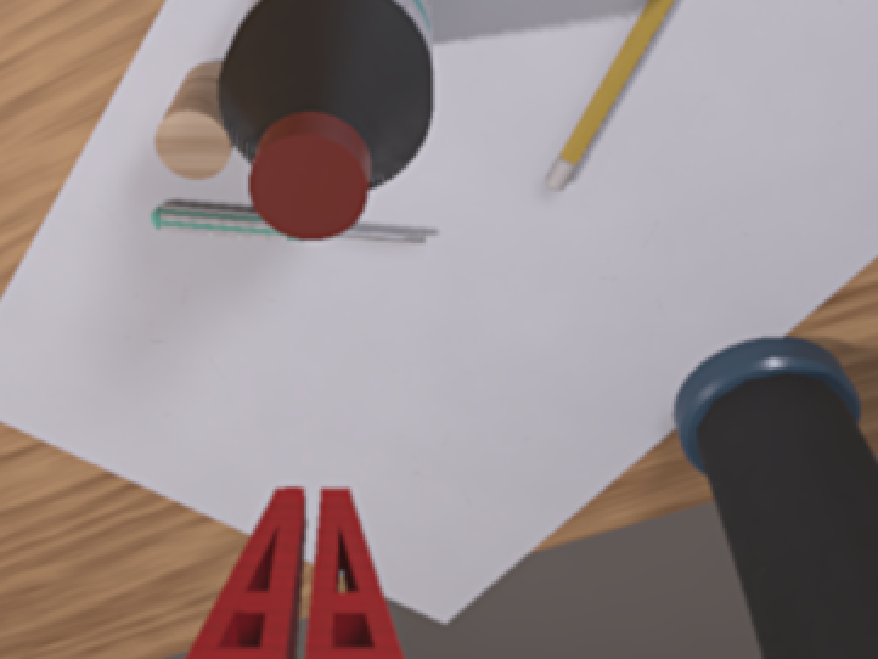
My fingers vs the cylinder: how far apart, left to right? Give it in millimetres.
Answer: 63 mm to the left
Sideways, where's the screwdriver compared to the fingertips? Give it in millimetres.
Answer: 55 mm to the left
In the approach direction, what's the distance between the fingertips and the cylinder? Give it in millimetres.
Answer: 235 mm
How far off is the bottle from the hand's fingertips? Give it in millimetres.
Answer: 141 mm
Check whether the pencil lies right of the TCP. (yes/no)
Answer: yes
